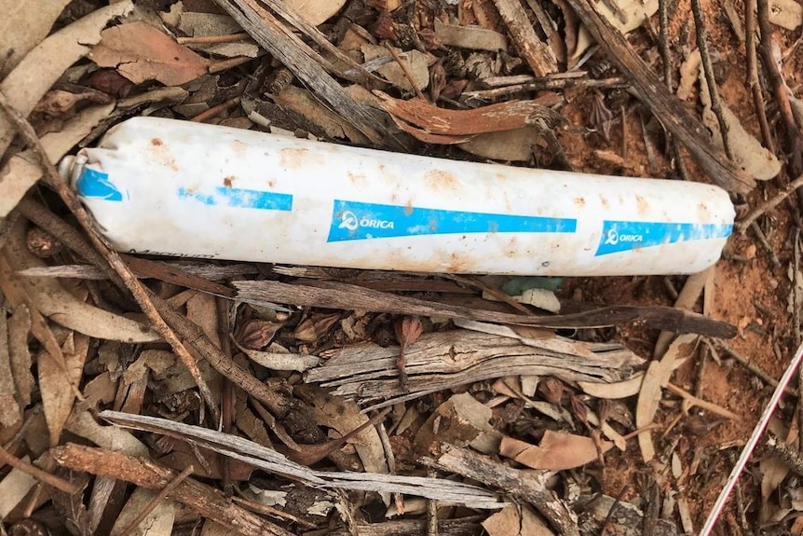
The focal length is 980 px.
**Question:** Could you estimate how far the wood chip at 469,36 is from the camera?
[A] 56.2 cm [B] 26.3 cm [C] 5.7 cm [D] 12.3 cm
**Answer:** A

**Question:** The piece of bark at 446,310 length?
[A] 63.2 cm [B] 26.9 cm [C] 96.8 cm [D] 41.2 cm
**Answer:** B

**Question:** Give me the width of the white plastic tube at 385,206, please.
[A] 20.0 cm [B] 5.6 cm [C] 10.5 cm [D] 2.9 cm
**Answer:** B

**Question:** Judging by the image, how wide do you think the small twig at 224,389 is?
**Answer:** 0.6 cm

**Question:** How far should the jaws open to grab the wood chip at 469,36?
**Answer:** 1.3 cm

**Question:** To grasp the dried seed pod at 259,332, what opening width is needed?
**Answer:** 1.5 cm

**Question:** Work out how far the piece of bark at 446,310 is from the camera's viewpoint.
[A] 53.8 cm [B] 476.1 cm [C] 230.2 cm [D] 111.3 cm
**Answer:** A

